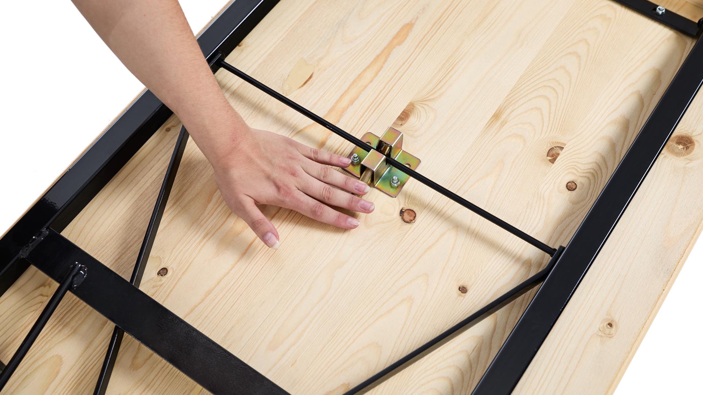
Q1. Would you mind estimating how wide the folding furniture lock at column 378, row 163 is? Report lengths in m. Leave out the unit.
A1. 0.063

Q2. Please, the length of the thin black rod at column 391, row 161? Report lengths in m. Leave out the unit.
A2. 0.364

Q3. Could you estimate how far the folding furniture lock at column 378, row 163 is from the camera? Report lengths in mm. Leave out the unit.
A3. 866

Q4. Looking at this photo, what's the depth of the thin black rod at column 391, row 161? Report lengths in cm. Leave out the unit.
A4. 86.5

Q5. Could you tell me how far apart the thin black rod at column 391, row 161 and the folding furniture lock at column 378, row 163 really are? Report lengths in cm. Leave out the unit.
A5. 1.2

